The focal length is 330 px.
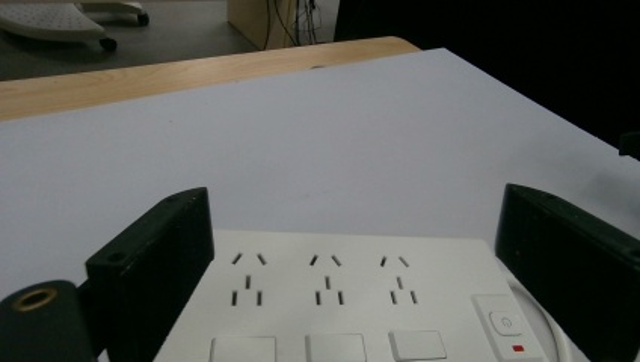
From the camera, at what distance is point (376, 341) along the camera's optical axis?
0.166 meters

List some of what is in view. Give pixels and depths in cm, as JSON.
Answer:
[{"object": "strip", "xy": [325, 294], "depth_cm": 17.8}]

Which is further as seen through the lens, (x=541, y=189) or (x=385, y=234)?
(x=541, y=189)

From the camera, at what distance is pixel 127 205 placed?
0.222 metres

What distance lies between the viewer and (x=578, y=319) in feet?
0.233

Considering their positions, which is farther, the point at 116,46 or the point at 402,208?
the point at 116,46

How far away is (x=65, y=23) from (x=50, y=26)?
0.187 feet

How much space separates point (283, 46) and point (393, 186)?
155.7 centimetres

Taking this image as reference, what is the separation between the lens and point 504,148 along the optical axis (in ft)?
1.223

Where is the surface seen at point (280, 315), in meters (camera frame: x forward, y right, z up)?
(0.166, -0.020, -0.068)

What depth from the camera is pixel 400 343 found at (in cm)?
16.6

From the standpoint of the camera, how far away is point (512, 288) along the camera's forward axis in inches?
9.22

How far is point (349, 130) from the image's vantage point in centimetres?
33.7

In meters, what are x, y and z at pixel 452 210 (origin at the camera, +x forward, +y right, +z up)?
(0.282, 0.114, -0.025)

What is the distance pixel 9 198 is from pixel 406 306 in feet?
0.840

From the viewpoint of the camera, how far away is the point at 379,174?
297mm

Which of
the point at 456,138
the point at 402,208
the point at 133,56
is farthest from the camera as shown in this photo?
the point at 133,56

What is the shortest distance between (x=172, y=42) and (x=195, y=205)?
74.02 inches
